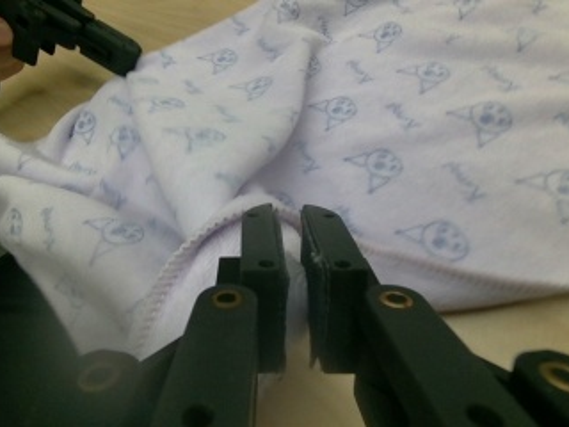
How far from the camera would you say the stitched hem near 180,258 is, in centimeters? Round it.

12

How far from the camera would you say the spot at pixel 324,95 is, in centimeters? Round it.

23

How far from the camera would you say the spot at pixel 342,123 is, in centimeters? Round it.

22

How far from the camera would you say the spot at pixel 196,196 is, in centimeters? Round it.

16

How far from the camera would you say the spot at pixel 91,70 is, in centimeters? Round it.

35

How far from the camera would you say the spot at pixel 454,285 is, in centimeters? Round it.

15

